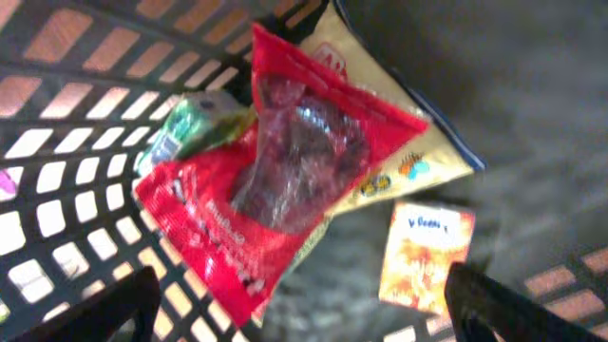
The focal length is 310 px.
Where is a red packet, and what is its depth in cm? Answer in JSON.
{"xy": [286, 180], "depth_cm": 16.2}
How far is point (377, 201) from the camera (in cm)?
23.7
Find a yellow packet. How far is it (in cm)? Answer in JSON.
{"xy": [418, 153], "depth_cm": 17.3}
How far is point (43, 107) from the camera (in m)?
0.138
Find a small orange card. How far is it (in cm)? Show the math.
Location: (427, 256)
Endpoints: (414, 309), (436, 205)
Size in the image = √((436 − 414)² + (309 − 205)²) = 106 px
Physical size ≈ 7.5 cm
Distance from the camera = focal length × physical size / size in the image = 310 × 7.5 / 106 = 21.9 cm
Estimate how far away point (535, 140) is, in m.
0.200
